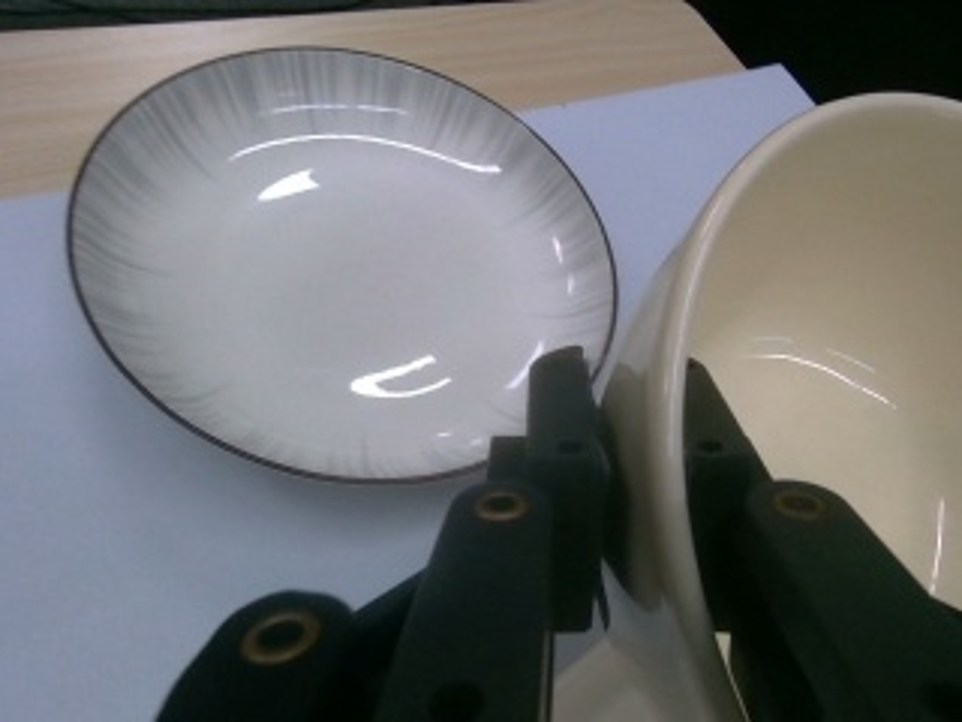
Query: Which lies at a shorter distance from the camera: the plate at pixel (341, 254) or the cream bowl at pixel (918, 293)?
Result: The nearer one is the cream bowl.
